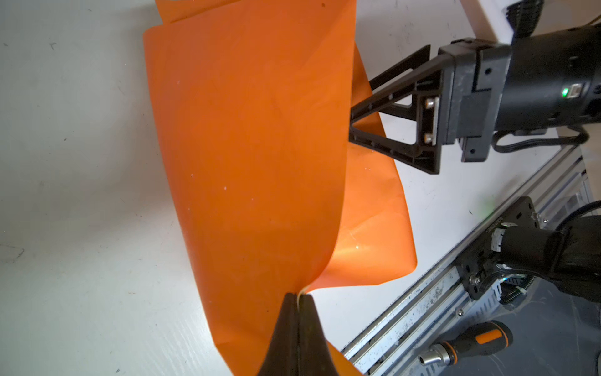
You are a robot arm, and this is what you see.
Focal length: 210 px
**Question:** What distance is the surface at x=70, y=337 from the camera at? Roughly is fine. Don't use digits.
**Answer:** Seven inches

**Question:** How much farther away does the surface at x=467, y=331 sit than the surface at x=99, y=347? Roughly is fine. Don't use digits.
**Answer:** Five inches

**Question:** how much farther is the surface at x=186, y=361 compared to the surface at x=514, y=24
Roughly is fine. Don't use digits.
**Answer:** Three inches

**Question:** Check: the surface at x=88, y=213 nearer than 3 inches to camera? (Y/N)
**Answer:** N

